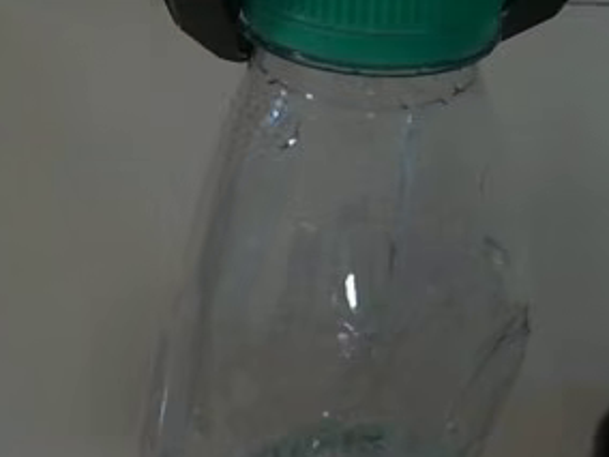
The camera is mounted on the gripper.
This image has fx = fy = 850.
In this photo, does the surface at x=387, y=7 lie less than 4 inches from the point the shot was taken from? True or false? True
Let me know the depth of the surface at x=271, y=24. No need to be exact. Approximately 3 inches
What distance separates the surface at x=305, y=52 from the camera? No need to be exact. Approximately 3 inches
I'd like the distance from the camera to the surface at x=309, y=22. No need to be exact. Approximately 3 inches
